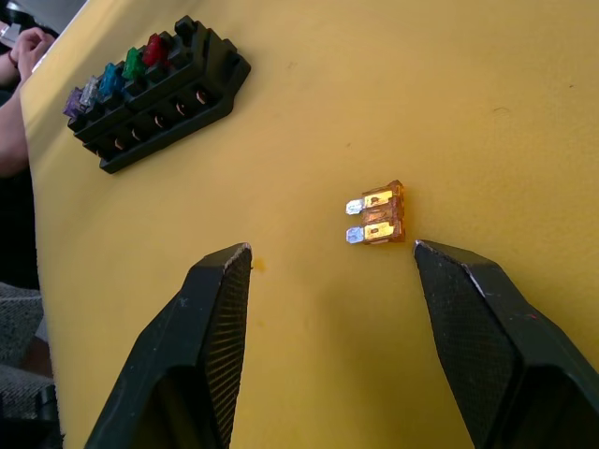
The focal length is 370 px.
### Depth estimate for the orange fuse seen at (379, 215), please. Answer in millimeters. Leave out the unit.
109

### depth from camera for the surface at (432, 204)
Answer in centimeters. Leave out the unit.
10.6

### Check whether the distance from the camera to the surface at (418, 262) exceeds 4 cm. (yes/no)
yes

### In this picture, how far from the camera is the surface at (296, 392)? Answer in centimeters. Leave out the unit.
9.9

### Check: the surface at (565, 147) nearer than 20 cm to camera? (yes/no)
yes

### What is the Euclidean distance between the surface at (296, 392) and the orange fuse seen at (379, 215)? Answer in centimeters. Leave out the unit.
5.5

